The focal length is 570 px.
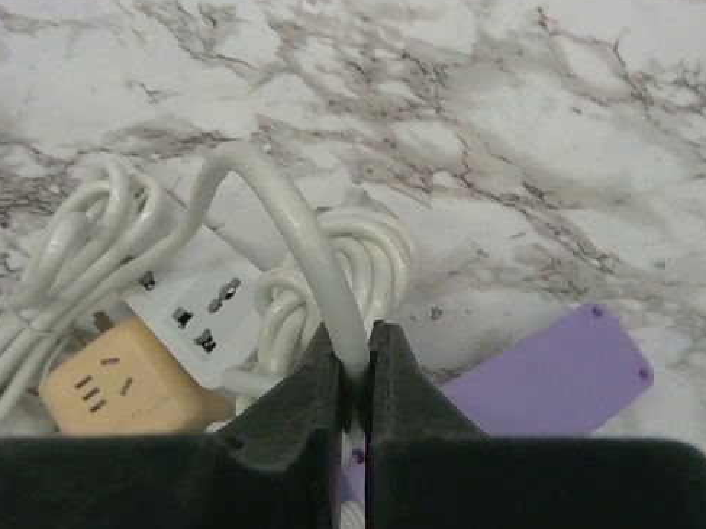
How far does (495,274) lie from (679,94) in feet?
0.539

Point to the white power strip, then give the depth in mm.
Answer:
(192, 306), 251 mm

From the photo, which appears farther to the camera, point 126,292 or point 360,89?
point 360,89

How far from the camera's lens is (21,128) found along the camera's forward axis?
1.160ft

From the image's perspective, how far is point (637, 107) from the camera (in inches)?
13.10

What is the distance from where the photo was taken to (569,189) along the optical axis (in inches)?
12.73

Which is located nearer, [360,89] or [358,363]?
[358,363]

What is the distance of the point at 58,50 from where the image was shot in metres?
0.365

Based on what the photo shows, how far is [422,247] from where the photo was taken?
1.051ft

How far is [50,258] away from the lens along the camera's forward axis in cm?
26.4

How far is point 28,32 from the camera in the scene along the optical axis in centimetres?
37.0

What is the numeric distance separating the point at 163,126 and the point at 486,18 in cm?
21.2

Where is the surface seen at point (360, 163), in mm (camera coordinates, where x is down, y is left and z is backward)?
(-60, -5, -335)

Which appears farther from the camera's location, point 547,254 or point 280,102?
point 280,102

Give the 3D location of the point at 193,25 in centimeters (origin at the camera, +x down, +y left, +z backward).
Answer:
(-15.1, 10.0, -36.4)

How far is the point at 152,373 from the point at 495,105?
0.241 meters

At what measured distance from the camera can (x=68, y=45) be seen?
366 millimetres

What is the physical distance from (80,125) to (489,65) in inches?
9.90
